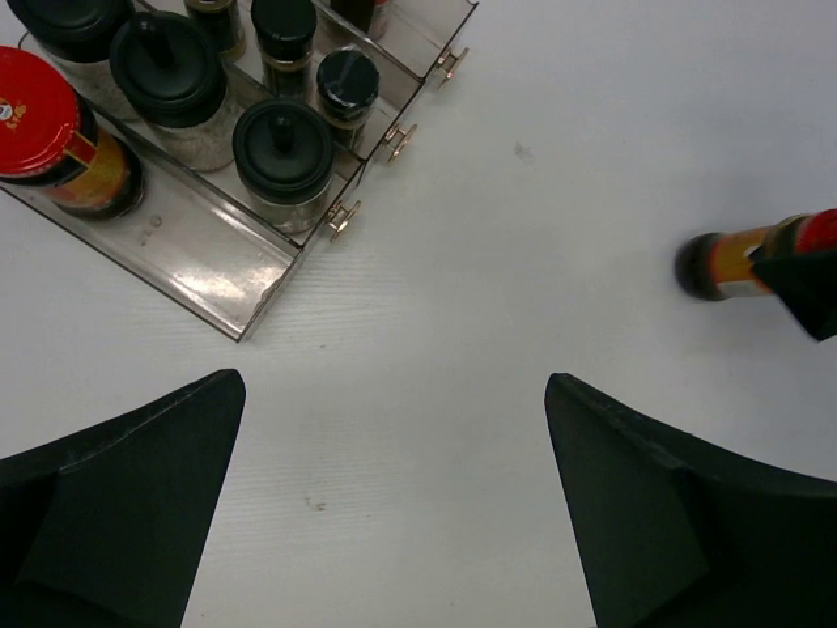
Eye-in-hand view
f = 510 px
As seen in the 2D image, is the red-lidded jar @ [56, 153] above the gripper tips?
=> yes
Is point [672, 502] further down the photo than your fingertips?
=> yes
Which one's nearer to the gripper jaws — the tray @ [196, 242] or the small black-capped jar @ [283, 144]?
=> small black-capped jar
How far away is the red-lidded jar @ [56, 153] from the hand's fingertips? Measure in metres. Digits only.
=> 0.24
